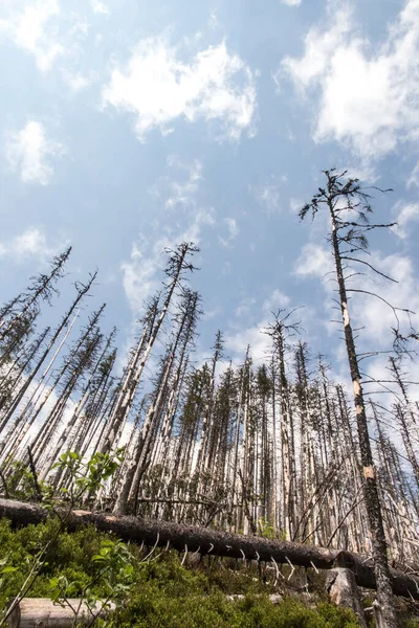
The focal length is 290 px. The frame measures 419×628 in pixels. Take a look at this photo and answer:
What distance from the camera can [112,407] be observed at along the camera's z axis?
30625 millimetres

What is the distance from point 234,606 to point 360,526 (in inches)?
1118

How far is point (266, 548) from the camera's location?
25.3 feet

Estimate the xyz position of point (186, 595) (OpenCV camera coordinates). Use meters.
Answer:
(-0.46, 5.77, 5.98)

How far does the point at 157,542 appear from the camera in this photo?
7.19m

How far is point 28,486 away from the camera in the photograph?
9.77m

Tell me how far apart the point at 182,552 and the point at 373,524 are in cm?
582

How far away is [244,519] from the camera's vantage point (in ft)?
75.9

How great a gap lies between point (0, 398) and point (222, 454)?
19.7 metres

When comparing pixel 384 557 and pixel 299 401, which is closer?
pixel 384 557

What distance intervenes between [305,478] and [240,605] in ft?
63.5

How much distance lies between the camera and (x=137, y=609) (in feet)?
15.8

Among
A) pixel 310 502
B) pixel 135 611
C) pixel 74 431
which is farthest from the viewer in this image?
pixel 74 431

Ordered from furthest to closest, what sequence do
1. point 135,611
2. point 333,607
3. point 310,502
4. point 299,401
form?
point 299,401
point 310,502
point 333,607
point 135,611

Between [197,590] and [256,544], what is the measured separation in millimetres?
2106

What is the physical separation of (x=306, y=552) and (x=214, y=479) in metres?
4.65

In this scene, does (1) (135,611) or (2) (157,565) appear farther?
(2) (157,565)

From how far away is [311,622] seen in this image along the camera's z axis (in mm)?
5336

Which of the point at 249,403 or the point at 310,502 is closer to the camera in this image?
the point at 310,502

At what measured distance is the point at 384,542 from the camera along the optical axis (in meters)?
5.61

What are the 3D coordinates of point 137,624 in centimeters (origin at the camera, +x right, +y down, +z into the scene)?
(-110, 478, 448)

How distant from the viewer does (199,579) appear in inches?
282

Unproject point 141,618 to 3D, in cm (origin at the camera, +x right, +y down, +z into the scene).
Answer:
(-108, 486, 466)
